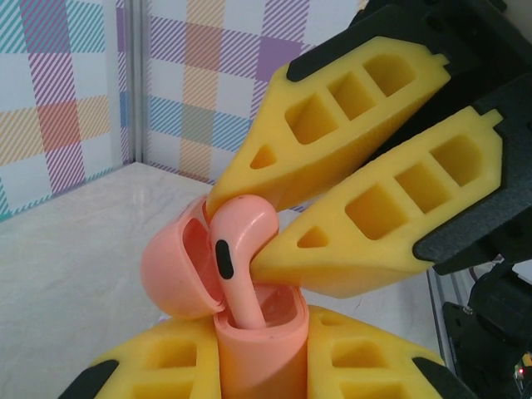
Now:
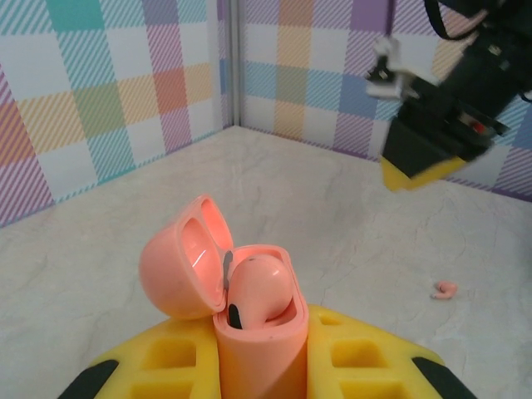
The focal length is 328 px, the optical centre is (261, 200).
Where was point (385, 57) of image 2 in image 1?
hidden
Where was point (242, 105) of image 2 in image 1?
[144, 140]
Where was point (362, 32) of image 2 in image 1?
[268, 83]
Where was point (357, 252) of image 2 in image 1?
hidden
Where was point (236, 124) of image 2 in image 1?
[138, 160]
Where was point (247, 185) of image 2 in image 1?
[150, 237]
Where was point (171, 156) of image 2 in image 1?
[59, 199]
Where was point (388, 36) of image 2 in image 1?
hidden
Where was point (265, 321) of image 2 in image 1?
moved
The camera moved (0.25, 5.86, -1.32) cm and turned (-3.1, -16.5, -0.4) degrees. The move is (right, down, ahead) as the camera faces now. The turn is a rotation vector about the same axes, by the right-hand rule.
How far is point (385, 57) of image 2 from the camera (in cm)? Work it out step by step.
Match in image 1: hidden, so can't triangulate
Estimated depth: about 31.1 cm
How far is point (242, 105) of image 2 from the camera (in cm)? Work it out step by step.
Match in image 1: (144, 140)
Lens distortion: small
Without the rotation = (144, 140) rotated by (3.1, 16.5, 0.4) degrees = (243, 125)
Disparity in y = 125 - 105 = 20 px
Pixels from centre = 125 - 200 = -75 px
Depth = (focal length * move down - pixels from centre * move ahead) / disparity = (328 * 5.86 - (-75) * (-1.32)) / 20 = (1922.08 - 99) / 20 = 1823.08 / 20 = 91.2 cm
